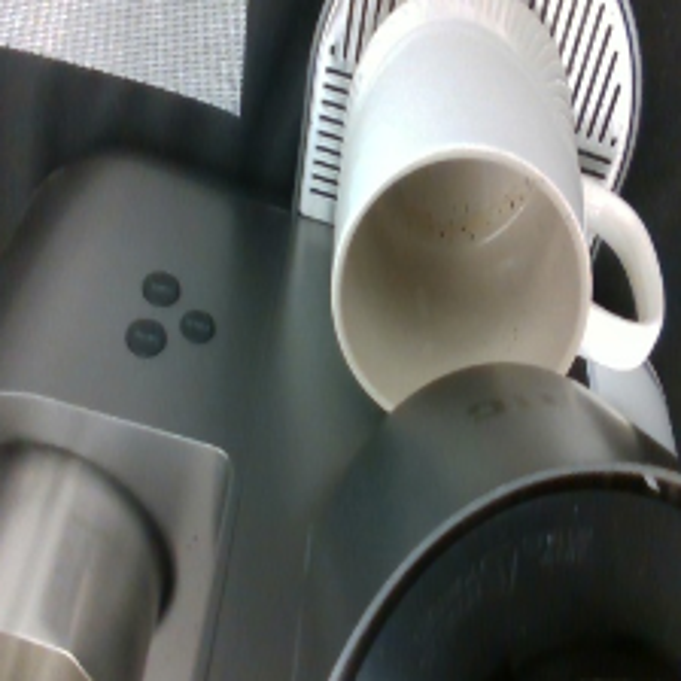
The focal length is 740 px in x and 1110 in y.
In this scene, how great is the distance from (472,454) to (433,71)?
16.4 cm

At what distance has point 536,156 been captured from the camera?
10.01 inches

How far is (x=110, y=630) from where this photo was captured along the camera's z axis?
0.29 m

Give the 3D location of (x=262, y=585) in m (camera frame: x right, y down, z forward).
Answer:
(-0.031, 0.057, 0.262)

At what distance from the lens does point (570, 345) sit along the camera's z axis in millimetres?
283

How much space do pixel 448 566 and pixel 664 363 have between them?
32.8cm

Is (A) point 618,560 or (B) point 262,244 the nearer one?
(A) point 618,560

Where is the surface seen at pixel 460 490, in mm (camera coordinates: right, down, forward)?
(19, 17, 130)

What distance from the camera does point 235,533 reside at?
27.2cm

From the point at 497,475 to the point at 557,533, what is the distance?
0.038 feet

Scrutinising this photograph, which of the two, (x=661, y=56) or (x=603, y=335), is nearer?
(x=603, y=335)

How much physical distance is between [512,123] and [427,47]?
1.92 inches

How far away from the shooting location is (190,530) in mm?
313

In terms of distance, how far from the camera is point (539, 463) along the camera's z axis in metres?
0.13

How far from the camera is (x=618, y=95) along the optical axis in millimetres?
330

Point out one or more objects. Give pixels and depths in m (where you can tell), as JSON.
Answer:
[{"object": "tray", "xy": [342, 123]}, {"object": "mug", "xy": [469, 229], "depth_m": 0.357}]

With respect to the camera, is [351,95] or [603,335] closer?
[603,335]

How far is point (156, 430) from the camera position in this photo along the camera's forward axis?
0.29 meters
